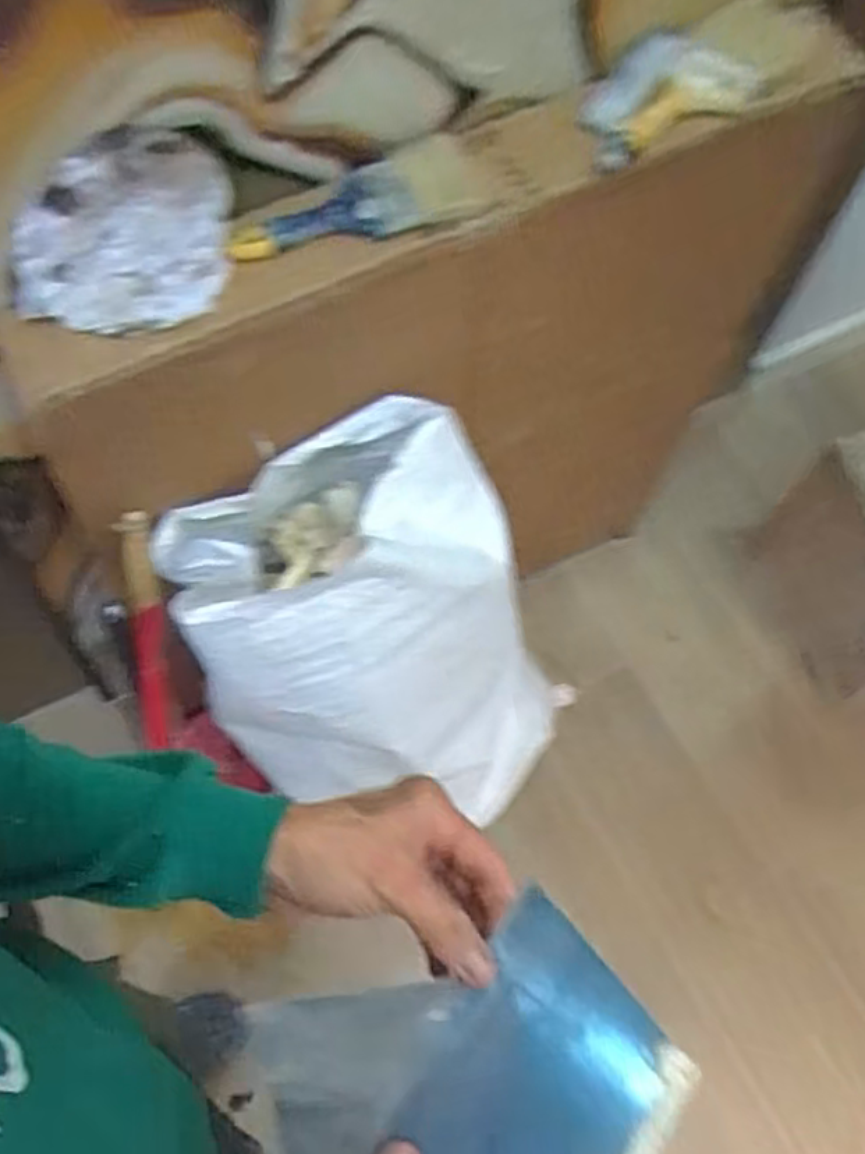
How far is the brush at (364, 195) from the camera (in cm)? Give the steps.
Edges: (234, 262), (475, 169)
Actual span across the line of sight: about 21.8 cm
Span in the image = sqrt((475 - 234)^2 + (262 - 169)^2) = 258 px
Focal length: about 950 px
Depth = focal length * actual span / span in the image = 950 * 21.8 / 258 = 80.3 cm
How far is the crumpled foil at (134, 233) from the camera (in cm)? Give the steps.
Edges: (13, 233), (229, 233)
Actual span across the line of sight: about 16.8 cm
Span in the image = 229 - 13 = 216 px
Depth = focal length * actual span / span in the image = 950 * 16.8 / 216 = 73.9 cm
